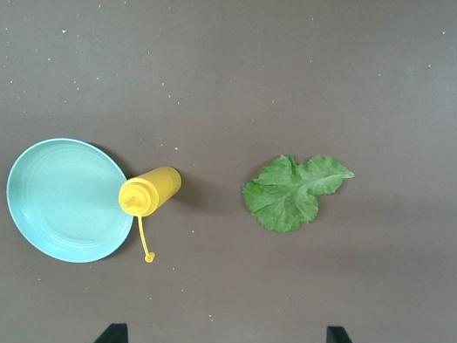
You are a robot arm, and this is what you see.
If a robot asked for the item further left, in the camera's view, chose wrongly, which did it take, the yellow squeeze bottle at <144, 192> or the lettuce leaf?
The lettuce leaf
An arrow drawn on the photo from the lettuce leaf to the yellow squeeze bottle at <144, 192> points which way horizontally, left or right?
Left
